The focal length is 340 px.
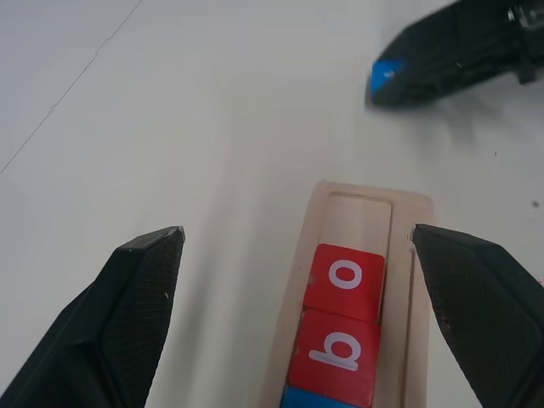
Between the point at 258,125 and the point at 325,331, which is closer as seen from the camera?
the point at 325,331

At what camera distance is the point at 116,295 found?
0.063 metres

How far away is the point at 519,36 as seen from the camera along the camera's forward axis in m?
0.145

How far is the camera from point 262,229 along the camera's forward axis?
0.184 m

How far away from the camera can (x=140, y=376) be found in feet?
0.229

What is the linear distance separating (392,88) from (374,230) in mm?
91

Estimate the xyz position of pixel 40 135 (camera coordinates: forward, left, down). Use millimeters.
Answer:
(265, 185, -56)

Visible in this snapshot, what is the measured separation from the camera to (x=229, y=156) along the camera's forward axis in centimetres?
21.8

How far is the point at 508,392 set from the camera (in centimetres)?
6.2

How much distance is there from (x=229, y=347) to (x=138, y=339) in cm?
9.1

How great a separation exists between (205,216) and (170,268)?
105 millimetres

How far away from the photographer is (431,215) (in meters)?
0.162

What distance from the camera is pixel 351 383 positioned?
0.387 feet

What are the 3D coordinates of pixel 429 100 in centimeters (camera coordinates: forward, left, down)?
(21.2, -10.0, -6.6)

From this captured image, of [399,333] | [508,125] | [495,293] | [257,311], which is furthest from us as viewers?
[508,125]

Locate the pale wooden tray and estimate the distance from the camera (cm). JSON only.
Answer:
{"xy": [361, 196], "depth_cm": 17.5}

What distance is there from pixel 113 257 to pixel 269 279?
102 millimetres

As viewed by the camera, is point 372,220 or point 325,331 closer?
point 325,331
